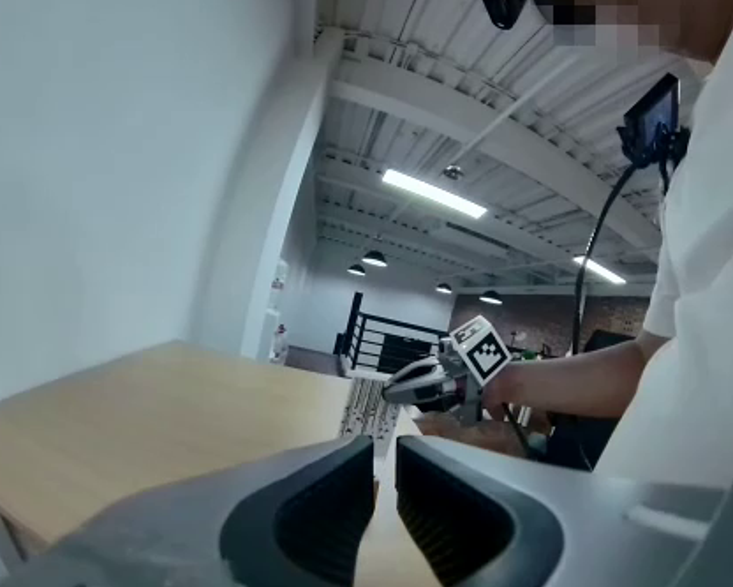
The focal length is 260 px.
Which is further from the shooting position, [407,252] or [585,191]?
[407,252]

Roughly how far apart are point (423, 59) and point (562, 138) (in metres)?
1.487

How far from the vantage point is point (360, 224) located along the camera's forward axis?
14.114 ft

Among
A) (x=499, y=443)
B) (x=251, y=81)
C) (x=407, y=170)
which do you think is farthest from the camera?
(x=407, y=170)

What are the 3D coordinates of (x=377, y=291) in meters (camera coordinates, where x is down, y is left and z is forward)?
(-0.029, -0.189, 4.376)

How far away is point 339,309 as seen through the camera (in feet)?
14.194

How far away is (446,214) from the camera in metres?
3.832

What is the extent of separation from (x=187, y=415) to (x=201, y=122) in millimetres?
988

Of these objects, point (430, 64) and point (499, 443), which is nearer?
point (430, 64)

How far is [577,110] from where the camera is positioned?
1.579 meters

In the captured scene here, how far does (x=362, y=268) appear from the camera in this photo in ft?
13.984

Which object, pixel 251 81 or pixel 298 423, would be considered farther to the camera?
pixel 251 81

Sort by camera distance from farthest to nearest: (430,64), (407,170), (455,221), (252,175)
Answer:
(455,221)
(407,170)
(430,64)
(252,175)

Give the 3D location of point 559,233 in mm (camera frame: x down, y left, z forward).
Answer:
(-960, -3032, 3595)

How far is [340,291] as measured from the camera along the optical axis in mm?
4331

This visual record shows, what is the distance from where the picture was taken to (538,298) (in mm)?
4278

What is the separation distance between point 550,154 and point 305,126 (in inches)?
87.34

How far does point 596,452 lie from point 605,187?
2859mm

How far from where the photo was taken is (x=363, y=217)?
4.310 m

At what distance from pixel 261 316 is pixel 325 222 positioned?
9.846ft

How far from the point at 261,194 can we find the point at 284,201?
205mm

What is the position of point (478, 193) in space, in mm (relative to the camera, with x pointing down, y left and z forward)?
(-1364, -1502, 3311)

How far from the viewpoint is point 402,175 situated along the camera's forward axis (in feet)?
8.015
